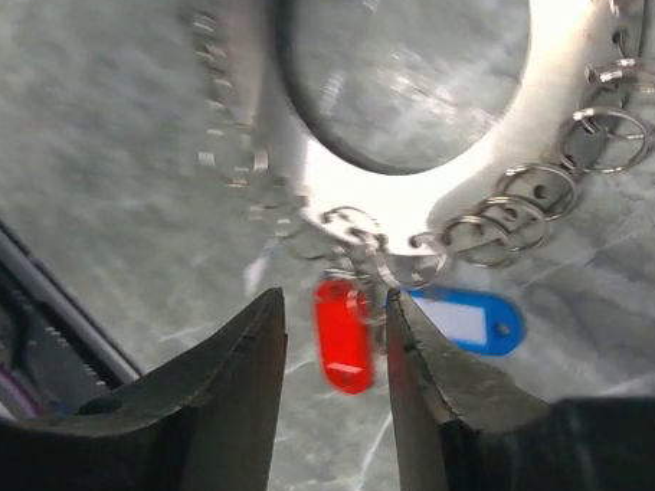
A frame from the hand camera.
How much further from the lens than pixel <583, 210> is pixel <327, 2>, in mm? Digits only. 27
Of pixel <87, 398> and pixel <482, 282>, which one is farther from the camera? pixel <87, 398>
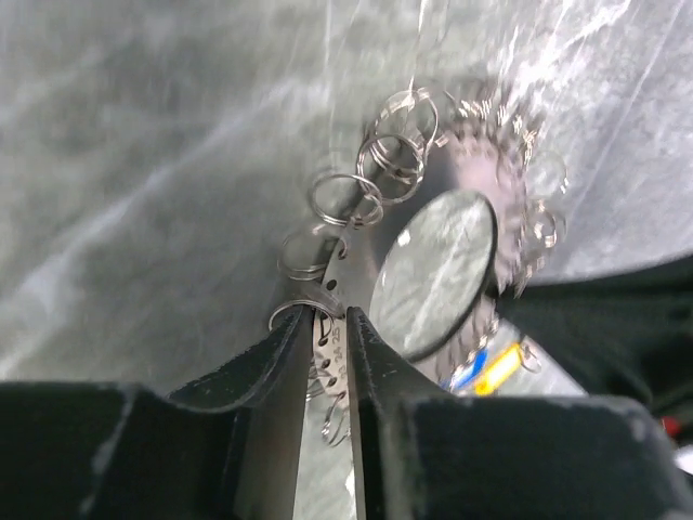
How much further from the lens than pixel <370, 355> is pixel <617, 69>, in mm? Digits only. 127
Of pixel <300, 293> and pixel <151, 212>, which one is farther from the camera? pixel <300, 293>
